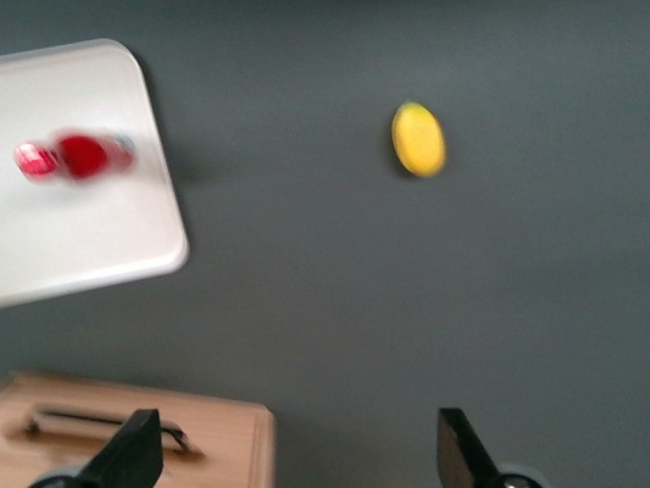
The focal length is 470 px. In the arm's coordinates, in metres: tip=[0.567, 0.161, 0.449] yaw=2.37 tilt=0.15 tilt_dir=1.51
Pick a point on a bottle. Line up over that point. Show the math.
Bottle: at (78, 157)
Going straight down, the gripper lands at: (281, 214)
Offset right in the image ≈ -0.191 m
Offset up in the image ≈ 0.078 m
Image right, in the arm's axes = (cos(yaw), sin(yaw)) = (cos(2.37), sin(2.37)) = (-0.717, 0.697)
Image up, in the arm's axes = (-sin(yaw), cos(yaw)) = (-0.697, -0.717)
Move = offset right × image right + offset up × image up = -0.191 × (-0.717, 0.697) + 0.078 × (-0.697, -0.717) = (0.083, -0.189) m
Goal = tip + move = (0.567, 0.161) + (0.083, -0.189) = (0.650, -0.028) m
Length of the move = √(0.083² + (-0.189)²) = 0.206 m
Lined up to begin with (within 0.02 m)? 0.206 ≥ 0.02, so no
